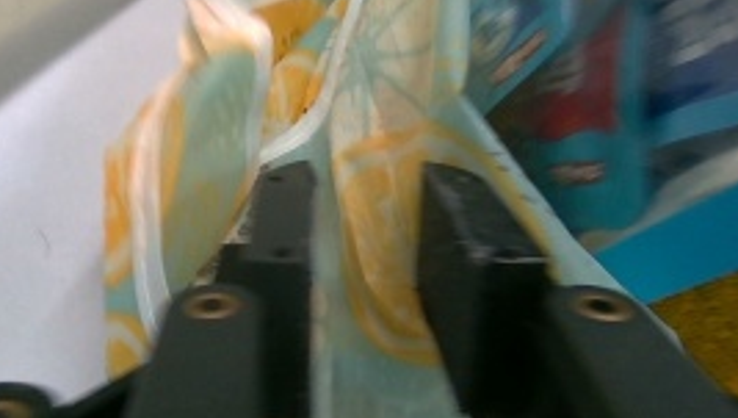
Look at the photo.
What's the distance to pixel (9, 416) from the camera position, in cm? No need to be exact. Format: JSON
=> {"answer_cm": 5}
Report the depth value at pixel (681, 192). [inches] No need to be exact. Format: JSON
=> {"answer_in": 4}
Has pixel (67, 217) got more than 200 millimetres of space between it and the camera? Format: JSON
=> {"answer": false}
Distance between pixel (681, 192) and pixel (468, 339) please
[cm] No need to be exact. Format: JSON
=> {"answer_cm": 4}
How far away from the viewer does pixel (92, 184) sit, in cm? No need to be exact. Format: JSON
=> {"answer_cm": 13}
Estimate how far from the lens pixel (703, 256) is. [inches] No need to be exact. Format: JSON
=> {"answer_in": 4}
